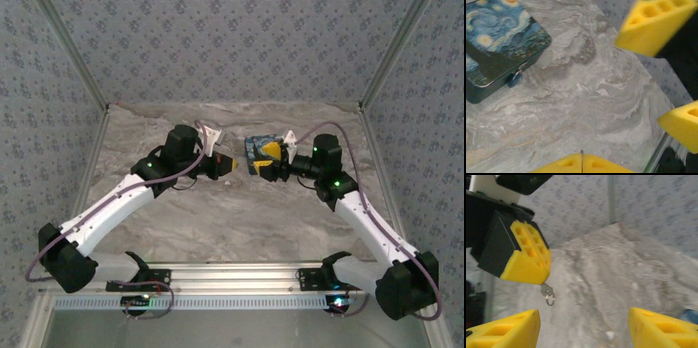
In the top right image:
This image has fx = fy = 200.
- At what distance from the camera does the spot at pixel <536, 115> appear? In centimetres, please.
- 38.4 cm
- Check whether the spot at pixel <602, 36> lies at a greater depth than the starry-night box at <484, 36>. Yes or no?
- yes
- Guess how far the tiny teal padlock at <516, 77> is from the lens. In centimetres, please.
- 35.7 cm
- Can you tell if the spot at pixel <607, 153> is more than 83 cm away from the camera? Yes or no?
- no
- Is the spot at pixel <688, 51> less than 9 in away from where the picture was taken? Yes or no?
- yes
